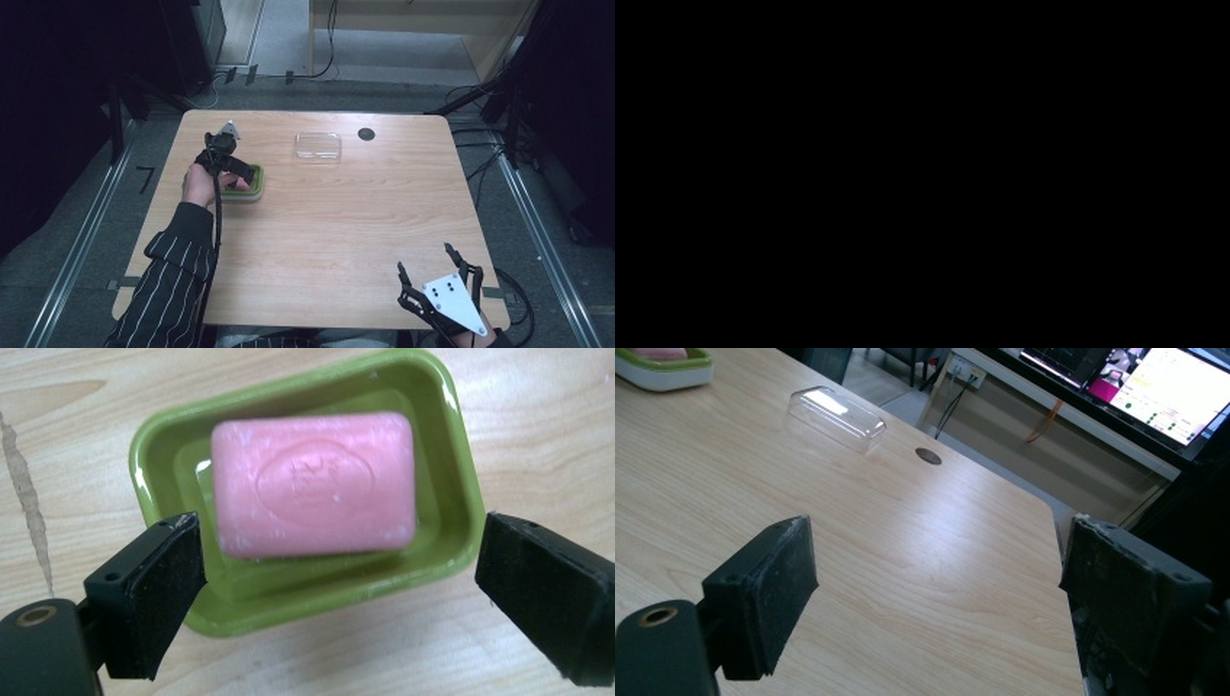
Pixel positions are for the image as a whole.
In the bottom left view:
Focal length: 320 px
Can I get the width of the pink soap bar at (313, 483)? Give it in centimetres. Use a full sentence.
The estimated width of the pink soap bar at (313, 483) is 5.0 cm.

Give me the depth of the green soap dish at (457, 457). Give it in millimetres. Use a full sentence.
From the viewpoint of this photo, the green soap dish at (457, 457) is 121 mm away.

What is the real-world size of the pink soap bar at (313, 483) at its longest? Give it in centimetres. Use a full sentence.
The estimate for the length of the pink soap bar at (313, 483) is 7.3 cm.

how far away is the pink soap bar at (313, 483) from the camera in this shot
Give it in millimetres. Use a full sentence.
Measured from the camera, the pink soap bar at (313, 483) is 111 mm away.

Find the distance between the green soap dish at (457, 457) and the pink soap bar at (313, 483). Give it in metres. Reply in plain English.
Straight-line distance, the green soap dish at (457, 457) to the pink soap bar at (313, 483): 0.058 m.

